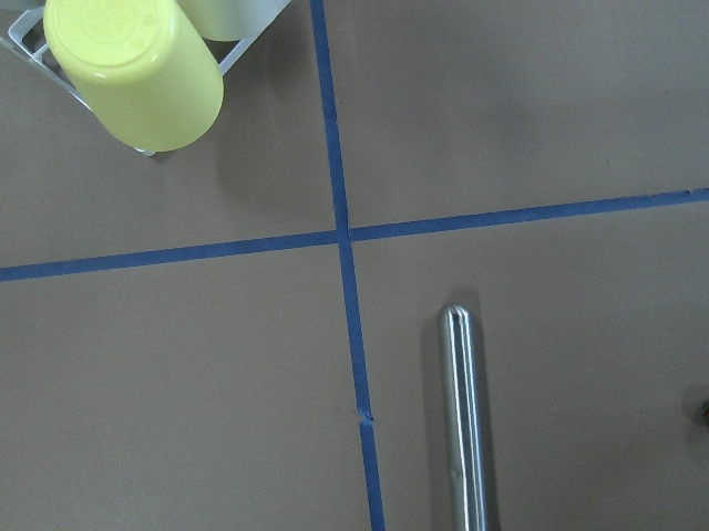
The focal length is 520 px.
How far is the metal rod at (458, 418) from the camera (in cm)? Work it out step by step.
True size ≈ 2.3 cm
Endpoints: (447, 419), (479, 417)
Size in the image = sqrt((479 - 447)^2 + (419 - 417)^2) = 32 px
Distance = focal length * true size / size in the image = 520 * 2.3 / 32 = 37.4 cm
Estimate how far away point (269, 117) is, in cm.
38.1
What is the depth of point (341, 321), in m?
0.38
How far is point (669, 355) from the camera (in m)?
0.39
